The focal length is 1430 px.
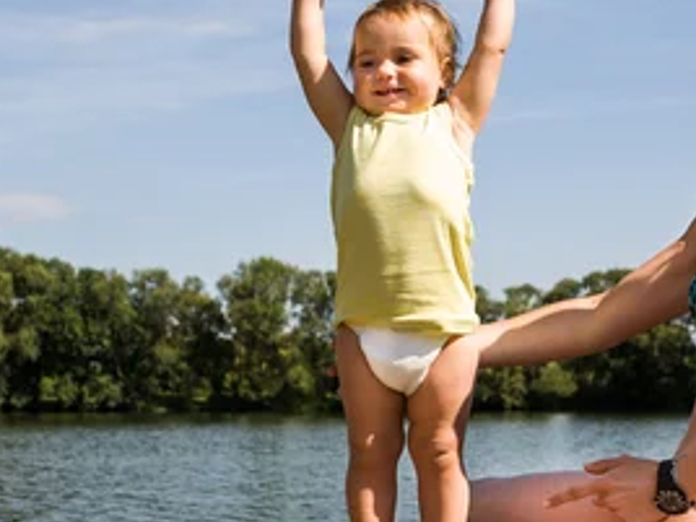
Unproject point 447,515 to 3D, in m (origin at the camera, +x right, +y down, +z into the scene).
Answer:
(0.27, 0.69, 3.86)

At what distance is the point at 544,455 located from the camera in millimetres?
38989

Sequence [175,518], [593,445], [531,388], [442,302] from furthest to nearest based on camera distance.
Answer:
1. [531,388]
2. [593,445]
3. [175,518]
4. [442,302]

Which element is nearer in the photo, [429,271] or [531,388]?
[429,271]

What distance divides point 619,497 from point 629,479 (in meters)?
0.07

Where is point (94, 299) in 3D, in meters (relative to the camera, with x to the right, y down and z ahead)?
(-13.25, 2.03, 75.38)

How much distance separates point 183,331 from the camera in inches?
3027

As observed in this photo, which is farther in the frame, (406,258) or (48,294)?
(48,294)

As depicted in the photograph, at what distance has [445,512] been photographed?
385cm

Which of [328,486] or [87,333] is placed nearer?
[328,486]

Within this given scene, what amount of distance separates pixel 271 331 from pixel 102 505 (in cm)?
4690

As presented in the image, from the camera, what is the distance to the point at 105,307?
7543 cm

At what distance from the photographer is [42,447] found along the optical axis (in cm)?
4433

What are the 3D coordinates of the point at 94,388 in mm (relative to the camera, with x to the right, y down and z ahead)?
(-13018, 6542, 74150)

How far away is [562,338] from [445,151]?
27.0 inches

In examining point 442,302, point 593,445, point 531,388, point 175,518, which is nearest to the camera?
point 442,302

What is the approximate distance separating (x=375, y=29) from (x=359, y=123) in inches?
10.6

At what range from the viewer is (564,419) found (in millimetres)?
64737

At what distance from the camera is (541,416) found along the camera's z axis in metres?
68.0

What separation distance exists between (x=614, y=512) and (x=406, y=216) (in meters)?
0.95

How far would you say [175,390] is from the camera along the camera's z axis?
75.8 m

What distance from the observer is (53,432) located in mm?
54094

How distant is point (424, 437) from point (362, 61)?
109 centimetres
